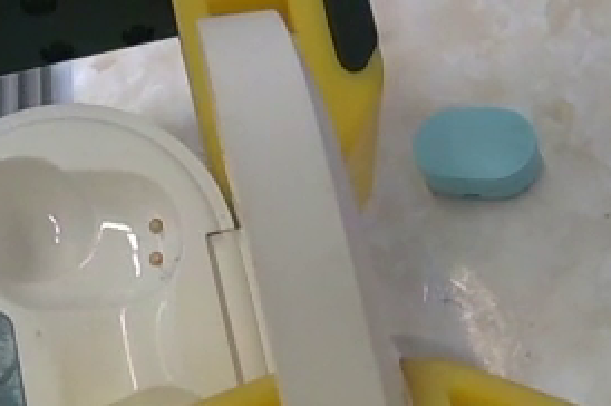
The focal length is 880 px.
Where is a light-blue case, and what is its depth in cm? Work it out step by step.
Location: (473, 152)
Endpoints: (413, 153), (540, 153)
Apparent span = 540 - 413 = 127 px
Physical span ≈ 6.0 cm
Distance = focal length · physical span / apparent span = 880 · 6.0 / 127 = 41.6 cm
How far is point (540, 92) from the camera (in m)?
0.452
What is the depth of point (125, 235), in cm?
10.2
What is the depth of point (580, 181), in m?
0.416
